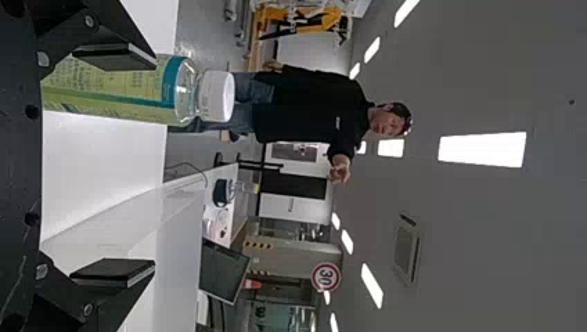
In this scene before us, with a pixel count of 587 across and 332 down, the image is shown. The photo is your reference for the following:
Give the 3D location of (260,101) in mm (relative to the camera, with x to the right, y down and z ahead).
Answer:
(-174, -330, 1574)

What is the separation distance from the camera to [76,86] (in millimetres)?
211

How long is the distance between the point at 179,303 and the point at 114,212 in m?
0.312

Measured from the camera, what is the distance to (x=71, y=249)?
0.275 metres

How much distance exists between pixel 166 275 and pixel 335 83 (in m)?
1.339

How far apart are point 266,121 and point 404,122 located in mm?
740

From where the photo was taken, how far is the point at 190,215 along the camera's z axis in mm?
581

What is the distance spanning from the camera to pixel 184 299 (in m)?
0.600

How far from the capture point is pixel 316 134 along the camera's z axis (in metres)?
1.608

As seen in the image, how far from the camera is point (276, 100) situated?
1.579 m

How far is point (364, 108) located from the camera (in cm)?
163.3

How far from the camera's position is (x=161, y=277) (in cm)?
58.3

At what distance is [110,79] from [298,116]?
138.1 cm

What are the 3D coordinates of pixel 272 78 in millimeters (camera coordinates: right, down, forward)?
(-119, -465, 1611)

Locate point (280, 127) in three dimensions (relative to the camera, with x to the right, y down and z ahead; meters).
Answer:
(-0.073, -0.194, 1.590)

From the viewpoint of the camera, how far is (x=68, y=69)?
0.207 metres
